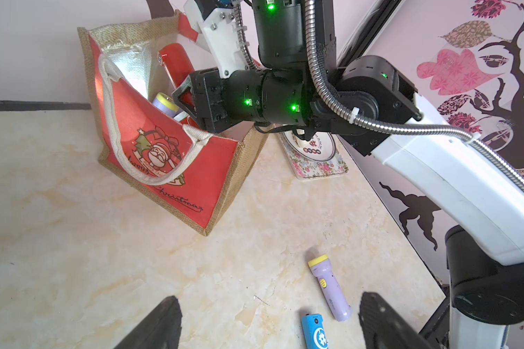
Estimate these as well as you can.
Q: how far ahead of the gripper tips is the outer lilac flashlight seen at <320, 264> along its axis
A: 30.1cm in the pointing direction.
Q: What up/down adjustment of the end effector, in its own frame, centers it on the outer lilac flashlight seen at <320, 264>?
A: Move the gripper 28.6cm down.
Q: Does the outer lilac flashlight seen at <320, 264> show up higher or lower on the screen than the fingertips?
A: In the image, the outer lilac flashlight seen at <320, 264> appears higher than the fingertips.
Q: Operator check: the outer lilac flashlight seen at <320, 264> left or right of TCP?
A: Right for the outer lilac flashlight seen at <320, 264>.
